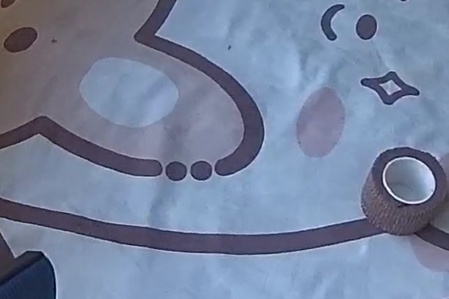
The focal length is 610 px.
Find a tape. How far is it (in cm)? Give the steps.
Pixel: (405, 181)
Endpoints: (387, 233), (420, 150)
Apparent span = sqrt((420 - 387)**2 + (233 - 150)**2) = 89 px
Actual span ~ 5.0 cm
Depth = focal length * actual span / apparent span = 610 * 5.0 / 89 = 34.3 cm
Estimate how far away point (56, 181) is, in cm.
33.6
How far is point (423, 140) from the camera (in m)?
0.369
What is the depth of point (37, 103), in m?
0.369
